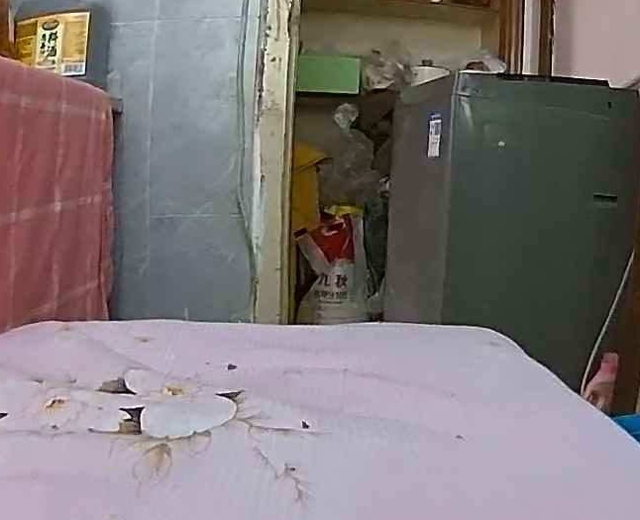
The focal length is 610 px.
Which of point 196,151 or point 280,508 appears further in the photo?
point 196,151

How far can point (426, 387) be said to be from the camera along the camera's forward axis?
14.08 inches

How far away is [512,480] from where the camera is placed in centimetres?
24.7

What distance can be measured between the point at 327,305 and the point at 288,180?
0.943m

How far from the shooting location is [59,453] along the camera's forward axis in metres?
0.259

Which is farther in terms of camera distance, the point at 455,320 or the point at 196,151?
the point at 455,320

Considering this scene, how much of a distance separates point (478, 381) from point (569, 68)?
5.670 feet

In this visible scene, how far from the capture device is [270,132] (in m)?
0.893

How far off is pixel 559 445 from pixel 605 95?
4.065 feet

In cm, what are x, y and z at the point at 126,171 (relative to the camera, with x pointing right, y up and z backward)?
(-29.1, 13.8, -87.8)

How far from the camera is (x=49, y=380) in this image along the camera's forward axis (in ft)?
1.161

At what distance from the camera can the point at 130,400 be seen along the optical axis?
324 mm

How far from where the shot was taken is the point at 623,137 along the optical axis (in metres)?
1.299

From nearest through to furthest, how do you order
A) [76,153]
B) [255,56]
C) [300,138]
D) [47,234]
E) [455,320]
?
1. [47,234]
2. [76,153]
3. [255,56]
4. [455,320]
5. [300,138]

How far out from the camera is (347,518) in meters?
0.216

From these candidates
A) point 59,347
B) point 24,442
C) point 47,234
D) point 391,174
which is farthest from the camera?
point 391,174

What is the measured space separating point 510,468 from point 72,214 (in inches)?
22.88

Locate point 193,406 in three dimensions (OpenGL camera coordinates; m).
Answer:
(-0.067, -0.075, -0.309)

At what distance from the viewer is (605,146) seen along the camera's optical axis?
129.7 centimetres

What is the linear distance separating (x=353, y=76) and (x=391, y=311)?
82.1cm

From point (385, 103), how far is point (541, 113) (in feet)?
2.012

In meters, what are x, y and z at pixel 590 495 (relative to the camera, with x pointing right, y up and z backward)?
(0.119, -0.102, -0.234)

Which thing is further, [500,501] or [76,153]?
[76,153]
